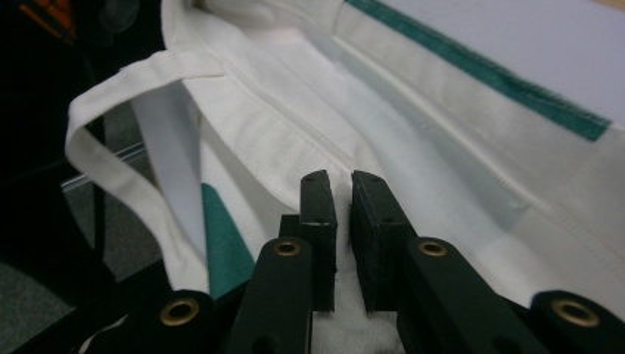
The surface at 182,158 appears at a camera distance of 267 mm.
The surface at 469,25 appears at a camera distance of 355 mm.
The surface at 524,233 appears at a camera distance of 192 mm.
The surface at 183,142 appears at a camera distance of 279 mm.
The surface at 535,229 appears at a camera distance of 193 mm.
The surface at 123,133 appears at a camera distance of 1230 mm.
